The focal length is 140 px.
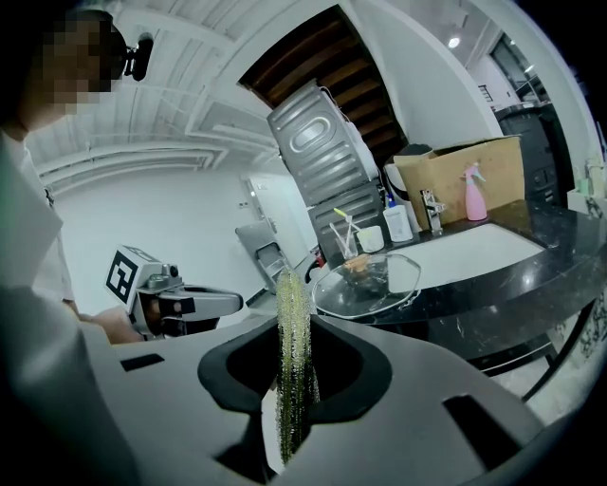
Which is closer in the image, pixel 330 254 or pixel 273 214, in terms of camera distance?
pixel 330 254

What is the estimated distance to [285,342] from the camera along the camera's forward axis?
7.6 centimetres

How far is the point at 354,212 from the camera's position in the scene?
89.6cm

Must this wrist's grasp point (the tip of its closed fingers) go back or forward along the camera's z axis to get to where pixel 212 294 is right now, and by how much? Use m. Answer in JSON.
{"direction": "forward", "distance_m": 0.054}

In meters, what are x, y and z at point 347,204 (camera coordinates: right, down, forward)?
(0.303, -0.251, 0.900)

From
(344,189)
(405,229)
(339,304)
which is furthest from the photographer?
(344,189)

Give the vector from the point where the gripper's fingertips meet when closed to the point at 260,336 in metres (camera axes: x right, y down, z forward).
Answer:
(-0.015, -0.002, -0.038)

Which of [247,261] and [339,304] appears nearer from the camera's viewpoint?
[339,304]

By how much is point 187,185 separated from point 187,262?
1079 mm

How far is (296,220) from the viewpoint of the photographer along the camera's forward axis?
11.056 feet

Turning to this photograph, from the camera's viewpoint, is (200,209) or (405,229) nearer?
(405,229)

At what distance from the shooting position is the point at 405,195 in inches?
47.02

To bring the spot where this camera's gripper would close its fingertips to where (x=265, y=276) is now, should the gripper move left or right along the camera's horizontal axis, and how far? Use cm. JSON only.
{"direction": "left", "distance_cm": 51.9}

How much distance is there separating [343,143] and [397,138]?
6.479 feet

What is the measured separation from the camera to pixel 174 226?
55.09 inches

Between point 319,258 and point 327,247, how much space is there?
1.335 ft

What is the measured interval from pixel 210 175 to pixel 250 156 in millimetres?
986

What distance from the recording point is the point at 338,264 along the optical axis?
1.991ft

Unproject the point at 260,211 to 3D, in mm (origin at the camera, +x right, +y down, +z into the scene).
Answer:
(-765, -589, 2589)

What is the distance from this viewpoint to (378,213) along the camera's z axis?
823 mm

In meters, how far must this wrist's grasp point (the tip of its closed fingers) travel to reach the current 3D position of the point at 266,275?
2.016

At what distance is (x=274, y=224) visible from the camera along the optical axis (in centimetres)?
277.9

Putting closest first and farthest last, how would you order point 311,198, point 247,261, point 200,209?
1. point 311,198
2. point 200,209
3. point 247,261

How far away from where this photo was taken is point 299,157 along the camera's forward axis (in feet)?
3.081

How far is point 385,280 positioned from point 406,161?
36.63 inches

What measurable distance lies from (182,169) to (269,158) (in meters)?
1.755

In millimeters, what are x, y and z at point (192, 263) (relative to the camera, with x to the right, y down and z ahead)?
(-1317, 249, 1479)
